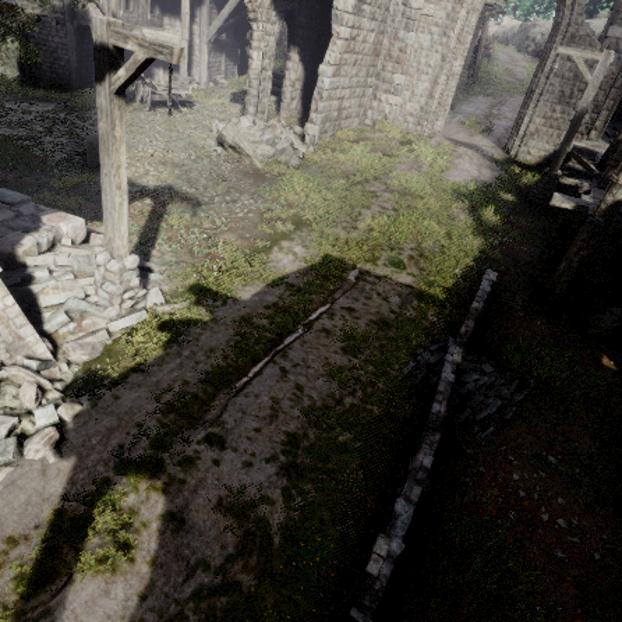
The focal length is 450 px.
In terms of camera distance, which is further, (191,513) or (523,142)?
(523,142)

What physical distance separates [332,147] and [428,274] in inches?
363

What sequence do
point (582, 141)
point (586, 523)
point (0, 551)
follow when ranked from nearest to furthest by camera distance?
point (0, 551), point (586, 523), point (582, 141)

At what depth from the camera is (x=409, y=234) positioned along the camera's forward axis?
12319mm

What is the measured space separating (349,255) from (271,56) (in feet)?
38.3

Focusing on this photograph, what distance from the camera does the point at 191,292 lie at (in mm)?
8973

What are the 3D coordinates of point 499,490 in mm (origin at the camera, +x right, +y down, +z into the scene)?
(2762, 2621, 6575)

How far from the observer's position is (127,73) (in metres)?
6.03

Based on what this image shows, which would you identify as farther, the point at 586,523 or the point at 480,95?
the point at 480,95

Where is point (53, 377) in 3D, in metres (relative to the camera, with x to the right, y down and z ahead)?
(-3.97, 1.02, 6.86)

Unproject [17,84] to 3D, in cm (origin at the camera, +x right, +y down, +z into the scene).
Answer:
(-1373, -1060, 2067)

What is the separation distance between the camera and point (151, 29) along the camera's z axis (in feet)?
77.7

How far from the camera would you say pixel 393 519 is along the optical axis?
199 inches

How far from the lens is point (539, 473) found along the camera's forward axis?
22.6 ft

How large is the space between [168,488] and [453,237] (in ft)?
32.5

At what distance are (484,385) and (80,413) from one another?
6576mm

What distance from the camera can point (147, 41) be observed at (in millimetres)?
5629

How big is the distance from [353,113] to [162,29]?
1401 centimetres

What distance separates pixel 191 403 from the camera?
22.3 ft

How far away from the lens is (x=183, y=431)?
6474mm

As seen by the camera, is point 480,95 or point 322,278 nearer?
point 322,278

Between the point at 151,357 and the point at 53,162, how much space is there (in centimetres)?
965

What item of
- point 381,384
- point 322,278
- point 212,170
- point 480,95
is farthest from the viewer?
point 480,95
